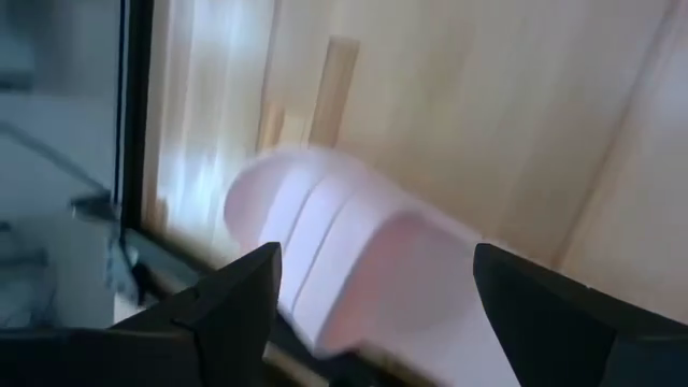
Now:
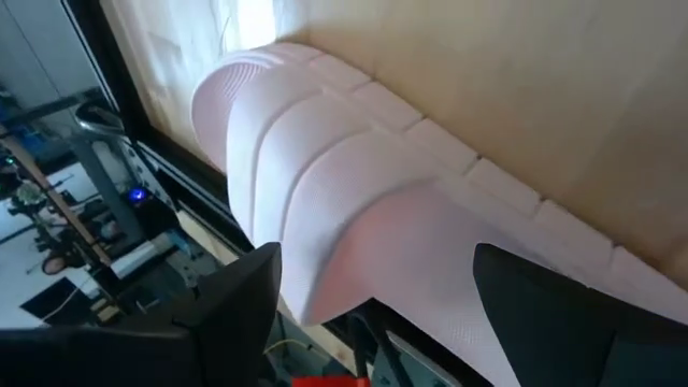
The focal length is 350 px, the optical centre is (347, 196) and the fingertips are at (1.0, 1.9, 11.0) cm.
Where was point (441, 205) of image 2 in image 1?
[427, 234]
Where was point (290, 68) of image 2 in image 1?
[329, 154]
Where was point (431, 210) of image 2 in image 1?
[420, 239]
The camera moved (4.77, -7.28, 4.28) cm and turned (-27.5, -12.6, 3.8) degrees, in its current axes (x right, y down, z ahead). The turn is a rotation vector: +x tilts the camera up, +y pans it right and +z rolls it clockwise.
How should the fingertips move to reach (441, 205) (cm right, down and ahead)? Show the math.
Match in image 1: (427, 234)
Lens distortion: small
With the camera's turn undone = (427, 234) rotated by (27.5, 12.6, -3.8) degrees = (521, 45)
Shift in y = 45 - 205 = -160 px
Pixels from centre = 45 - 196 = -151 px
Depth = (focal length * move down - pixels from centre * move ahead) / shift = (350 * (-7.28) - (-151) * 4.28) / (-160) = (-2548 - (-646.28)) / (-160) = -1901.72 / (-160) = 11.9 cm
Right of the camera = (x - centre x) * depth / focal length = (441 - 347) * 11.9 / 350 = 3.2 cm
Down from the camera = (y - centre y) * depth / focal length = (205 - 196) * 11.9 / 350 = 0.3 cm
From the fingertips = (right, down, depth) - fingertips = (3.2, 0.3, 11.9) - (1.0, 1.9, 11.0) = (2.2, -1.6, 0.9) cm
Between the fingers? maybe
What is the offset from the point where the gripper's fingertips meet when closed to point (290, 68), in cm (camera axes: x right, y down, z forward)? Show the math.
Match in image 1: (329, 154)
Lens distortion: small
With the camera's turn undone = (329, 154) rotated by (27.5, 12.6, -3.8) degrees = (403, -47)
Shift in y = -47 - 68 = -115 px
Pixels from centre = -47 - 196 = -243 px
Depth = (focal length * move down - pixels from centre * move ahead) / shift = (350 * (-7.28) - (-243) * 4.28) / (-115) = (-2548 - (-1040.04)) / (-115) = -1507.96 / (-115) = 13.1 cm
Right of the camera = (x - centre x) * depth / focal length = (290 - 347) * 13.1 / 350 = -2.1 cm
Down from the camera = (y - centre y) * depth / focal length = (68 - 196) * 13.1 / 350 = -4.8 cm
From the fingertips = (right, down, depth) - fingertips = (-2.1, -4.8, 13.1) - (1.0, 1.9, 11.0) = (-3.1, -6.7, 2.1) cm
Between the fingers? no
